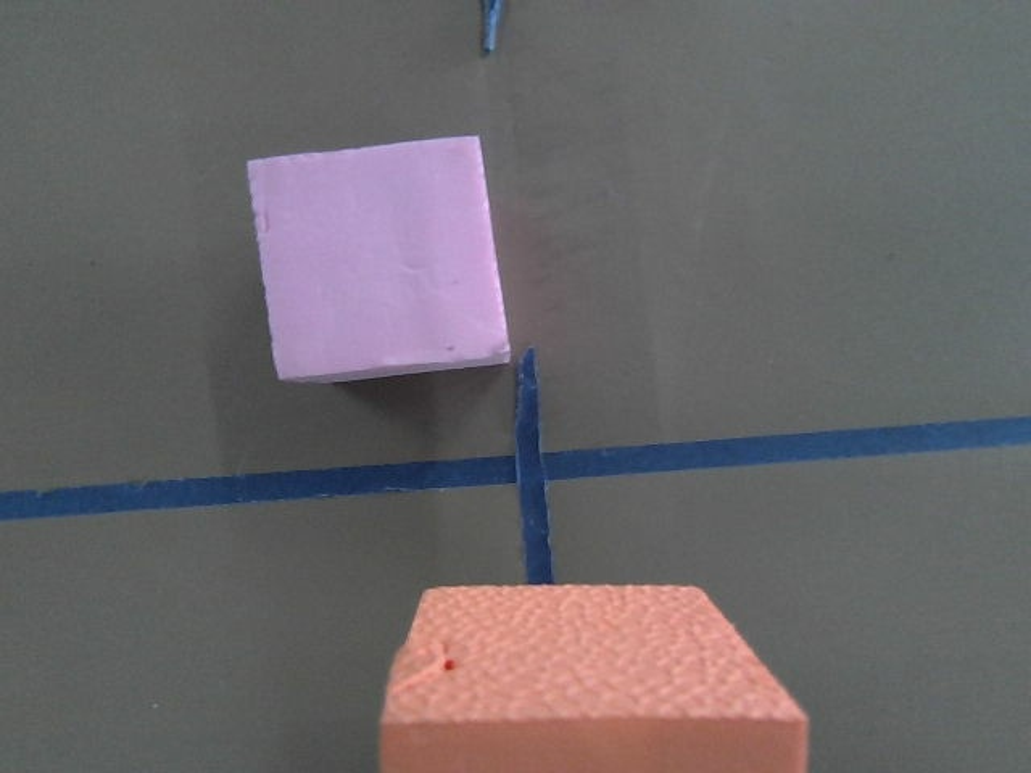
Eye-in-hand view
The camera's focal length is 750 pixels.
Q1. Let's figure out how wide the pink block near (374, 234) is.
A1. Somewhere near 6.1 cm.

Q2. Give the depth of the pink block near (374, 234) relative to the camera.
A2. Its depth is about 19.8 cm.

